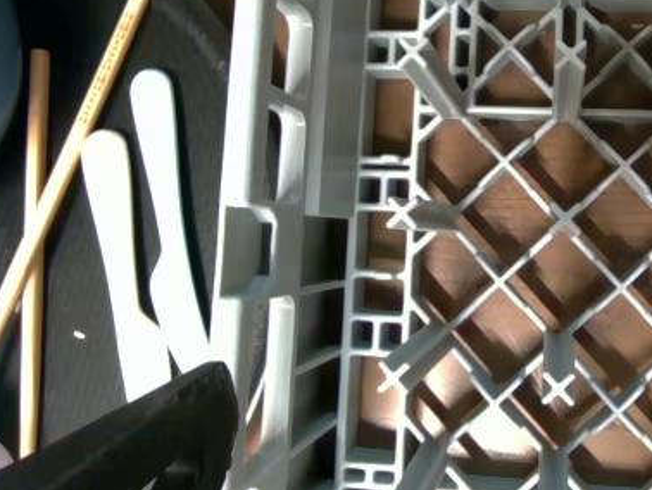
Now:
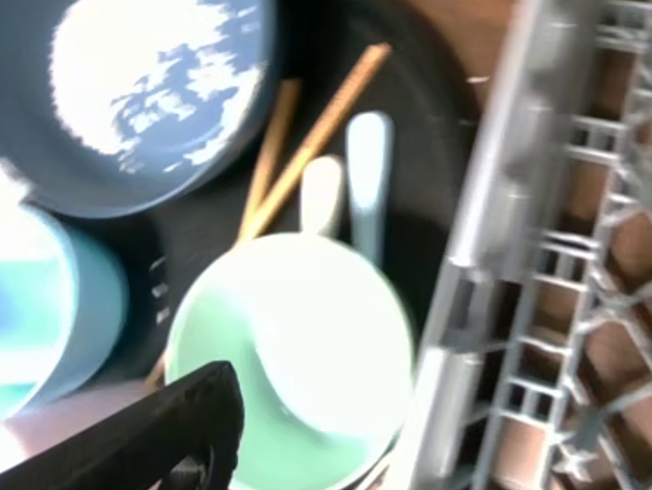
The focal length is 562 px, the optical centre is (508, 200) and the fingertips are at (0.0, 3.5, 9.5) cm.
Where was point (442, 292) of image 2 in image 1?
[224, 239]
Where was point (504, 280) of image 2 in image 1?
[315, 216]
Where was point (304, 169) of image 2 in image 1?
[82, 148]
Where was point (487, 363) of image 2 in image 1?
[322, 305]
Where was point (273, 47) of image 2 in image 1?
[4, 10]
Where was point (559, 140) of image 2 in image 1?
[354, 60]
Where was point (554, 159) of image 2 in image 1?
[353, 81]
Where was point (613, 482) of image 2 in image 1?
[473, 390]
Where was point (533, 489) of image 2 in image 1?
[398, 417]
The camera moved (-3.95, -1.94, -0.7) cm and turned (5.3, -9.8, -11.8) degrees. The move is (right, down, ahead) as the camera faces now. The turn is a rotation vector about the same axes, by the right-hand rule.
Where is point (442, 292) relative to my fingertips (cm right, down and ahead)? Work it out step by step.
Same point in image 1: (224, 239)
Lens distortion: small
With the camera's turn undone = (224, 239) rotated by (-5.3, 9.8, 11.8) degrees = (327, 241)
Parallax in x = 327 − 442 = -115 px
Pixels from centre = 327 − 508 = -181 px
Depth = (focal length × move right − pixels from centre × move ahead) / parallax = (562 × (-3.95) − (-181) × (-0.7)) / (-115) = (-2219.9 − 126.7) / (-115) = -2346.6 / (-115) = 20.4 cm
Right of the camera = (x − centre x) × depth / focal length = (442 − 508) × 20.4 / 562 = -2.4 cm
Down from the camera = (y − centre y) × depth / focal length = (292 − 200) × 20.4 / 562 = 3.3 cm
Offset = (right, down, depth) − fingertips = (-2.4, 3.3, 20.4) − (0.0, 3.5, 9.5) = (-2.4, -0.2, 10.9) cm
Between the fingers? no
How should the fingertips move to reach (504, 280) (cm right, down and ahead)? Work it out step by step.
Same point in image 1: (315, 216)
Lens distortion: small
With the camera's turn undone = (315, 216) rotated by (-5.3, 9.8, 11.8) degrees = (412, 238)
Parallax in x = 412 − 504 = -92 px
Pixels from centre = 412 − 508 = -96 px
Depth = (focal length × move right − pixels from centre × move ahead) / parallax = (562 × (-3.95) − (-96) × (-0.7)) / (-92) = (-2219.9 − 67.2) / (-92) = -2287.1 / (-92) = 24.9 cm
Right of the camera = (x − centre x) × depth / focal length = (504 − 508) × 24.9 / 562 = -0.2 cm
Down from the camera = (y − centre y) × depth / focal length = (280 − 200) × 24.9 / 562 = 3.5 cm
Offset = (right, down, depth) − fingertips = (-0.2, 3.5, 24.9) − (0.0, 3.5, 9.5) = (-0.2, 0.0, 15.4) cm
Between the fingers? no
